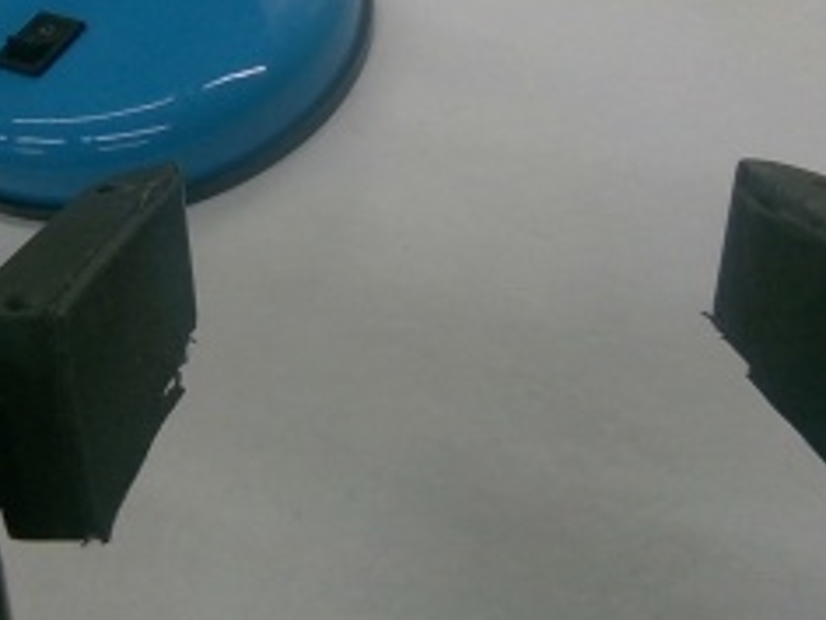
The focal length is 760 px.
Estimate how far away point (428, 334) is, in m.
0.170
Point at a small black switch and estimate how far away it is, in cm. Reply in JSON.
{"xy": [40, 43], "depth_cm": 19.6}
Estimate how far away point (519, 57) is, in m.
0.221
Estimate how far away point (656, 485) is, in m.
0.149
